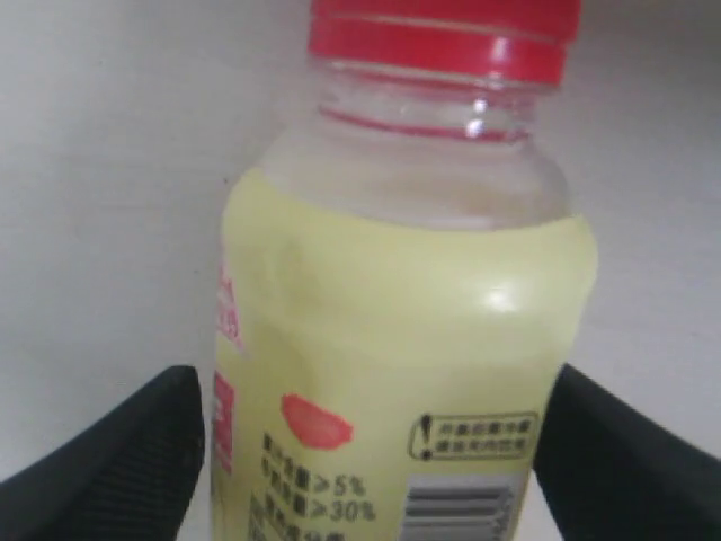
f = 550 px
Prompt: Please report the distance between the lens and the yellow bottle at (409, 269). (in inches) Format: JSON
Response: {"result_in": 2.9}

Prompt: Find the left/right offset of the yellow bottle at (409, 269) relative to the tips of the gripper. (in inches) Format: JSON Use signs: + is right.
Response: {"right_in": 0.2}

